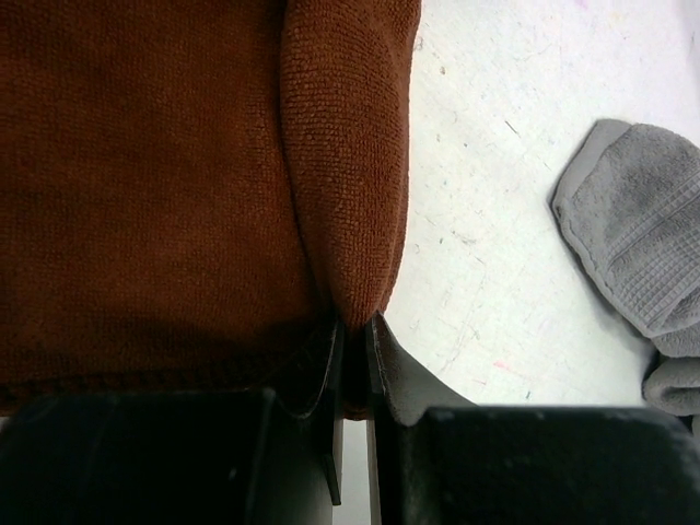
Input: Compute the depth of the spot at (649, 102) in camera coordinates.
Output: 10.6 in
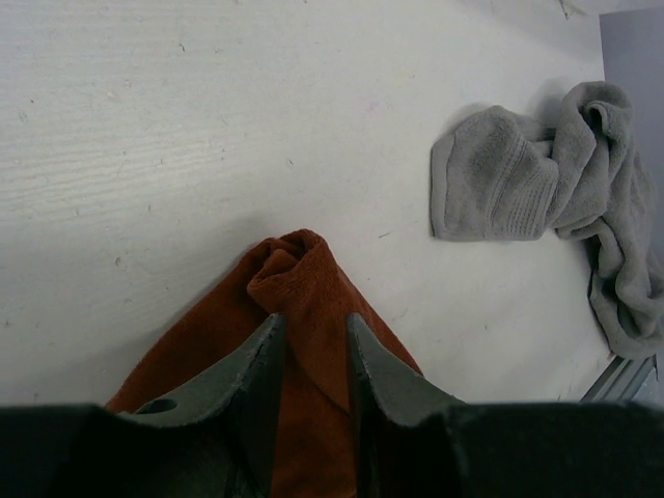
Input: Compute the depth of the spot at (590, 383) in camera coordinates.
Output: 18.9 in
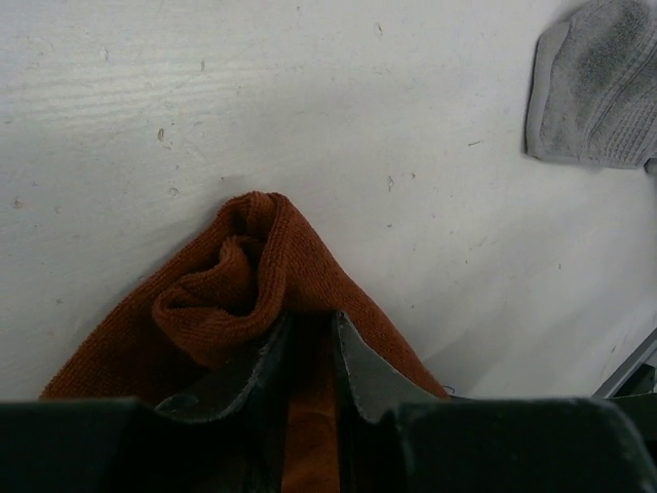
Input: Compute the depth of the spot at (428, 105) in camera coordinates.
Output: 7.6 in
